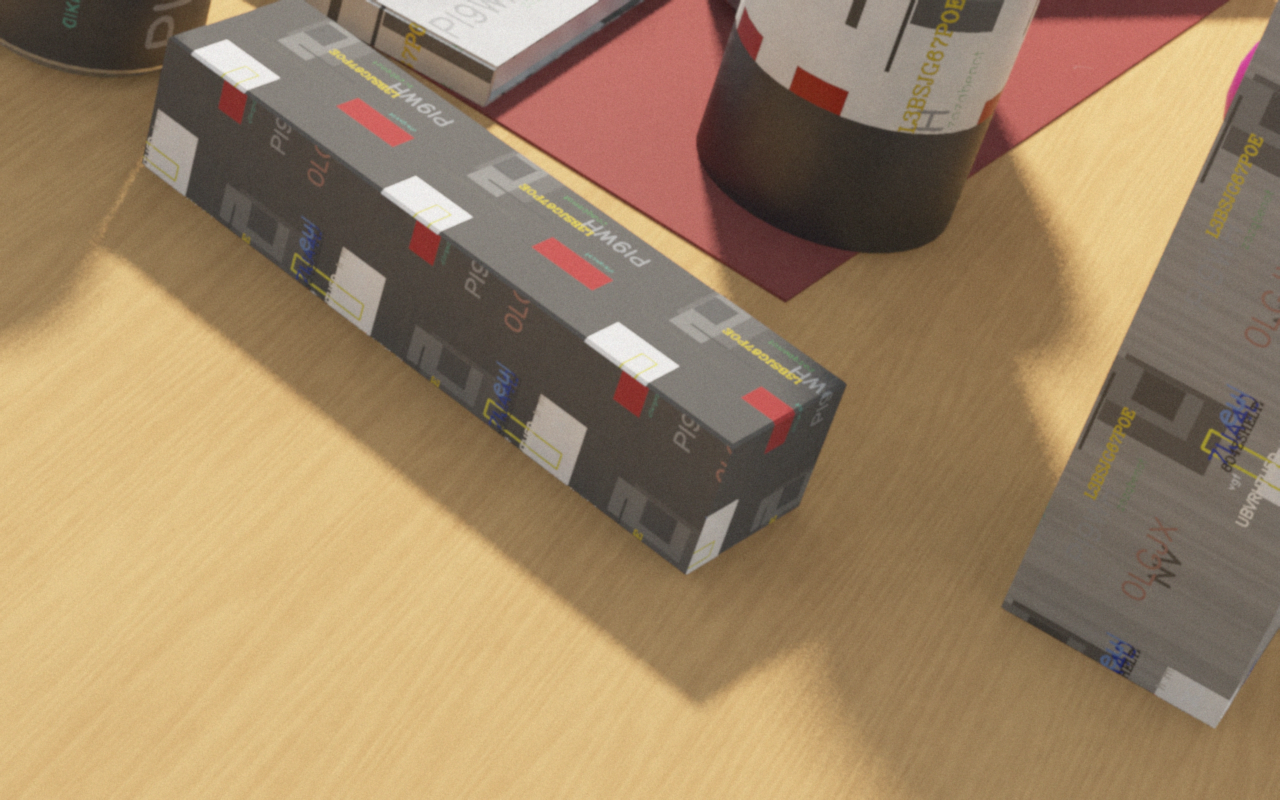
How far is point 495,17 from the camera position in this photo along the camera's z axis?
33.79 inches

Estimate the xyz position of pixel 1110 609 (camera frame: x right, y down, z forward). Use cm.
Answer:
(11.0, 4.9, 71.5)

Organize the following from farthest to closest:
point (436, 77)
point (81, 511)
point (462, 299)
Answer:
point (436, 77) → point (462, 299) → point (81, 511)

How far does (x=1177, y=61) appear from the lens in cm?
98.5

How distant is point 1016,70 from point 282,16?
26.8 cm

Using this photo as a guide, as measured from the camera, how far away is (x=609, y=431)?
70.6 cm

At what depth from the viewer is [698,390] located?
698 mm

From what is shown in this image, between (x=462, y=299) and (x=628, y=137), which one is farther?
(x=628, y=137)

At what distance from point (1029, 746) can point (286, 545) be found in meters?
0.174

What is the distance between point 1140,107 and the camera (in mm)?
953

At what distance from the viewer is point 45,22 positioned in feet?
2.592

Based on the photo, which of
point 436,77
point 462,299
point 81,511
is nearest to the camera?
point 81,511

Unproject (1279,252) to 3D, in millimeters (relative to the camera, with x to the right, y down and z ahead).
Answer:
(137, -32, 656)

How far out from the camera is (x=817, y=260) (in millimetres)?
829

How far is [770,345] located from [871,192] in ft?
0.388

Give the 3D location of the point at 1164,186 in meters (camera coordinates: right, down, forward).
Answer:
(0.157, -0.064, 0.917)

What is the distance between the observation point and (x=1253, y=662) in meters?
0.721

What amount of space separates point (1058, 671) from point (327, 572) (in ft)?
0.573

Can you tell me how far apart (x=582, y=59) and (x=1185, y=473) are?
262mm

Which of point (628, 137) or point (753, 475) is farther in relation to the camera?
point (628, 137)

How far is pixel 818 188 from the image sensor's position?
82.6cm

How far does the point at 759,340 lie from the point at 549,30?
175 millimetres

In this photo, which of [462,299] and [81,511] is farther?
[462,299]
